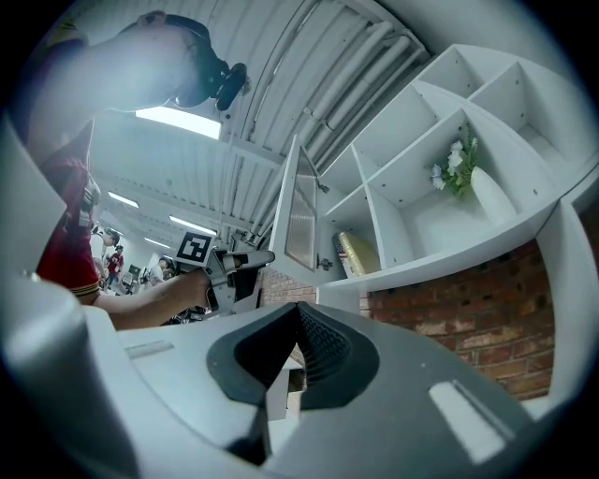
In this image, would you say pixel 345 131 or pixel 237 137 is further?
pixel 237 137

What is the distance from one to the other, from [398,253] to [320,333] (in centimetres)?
41.2

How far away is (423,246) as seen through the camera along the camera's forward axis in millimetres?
425

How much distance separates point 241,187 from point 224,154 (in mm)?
640

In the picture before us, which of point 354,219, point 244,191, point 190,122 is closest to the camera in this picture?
point 354,219

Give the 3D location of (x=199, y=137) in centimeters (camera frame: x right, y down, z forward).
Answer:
(-110.2, -107.2, 116.9)

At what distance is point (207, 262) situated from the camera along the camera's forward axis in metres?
0.200

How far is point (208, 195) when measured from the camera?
94.52 inches

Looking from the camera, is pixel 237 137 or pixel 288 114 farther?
pixel 237 137

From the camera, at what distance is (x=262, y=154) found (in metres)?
1.556

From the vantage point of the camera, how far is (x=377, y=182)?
448 mm

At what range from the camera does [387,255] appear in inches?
13.12

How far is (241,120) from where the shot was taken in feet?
4.224

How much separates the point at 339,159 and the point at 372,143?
18.9 cm

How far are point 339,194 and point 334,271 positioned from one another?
1.619ft

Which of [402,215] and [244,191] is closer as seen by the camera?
[402,215]

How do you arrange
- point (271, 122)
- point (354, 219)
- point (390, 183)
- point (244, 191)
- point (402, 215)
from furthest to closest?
point (244, 191), point (271, 122), point (354, 219), point (402, 215), point (390, 183)

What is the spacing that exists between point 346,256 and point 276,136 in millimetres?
1648

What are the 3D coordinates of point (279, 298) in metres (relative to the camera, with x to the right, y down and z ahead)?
(-0.250, 0.760, 1.580)

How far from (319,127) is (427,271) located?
4.449 ft

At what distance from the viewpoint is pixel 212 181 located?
6.891 feet

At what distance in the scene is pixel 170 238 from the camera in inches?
160.65

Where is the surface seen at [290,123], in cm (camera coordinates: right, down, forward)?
(-11.0, -125.0, 133.6)
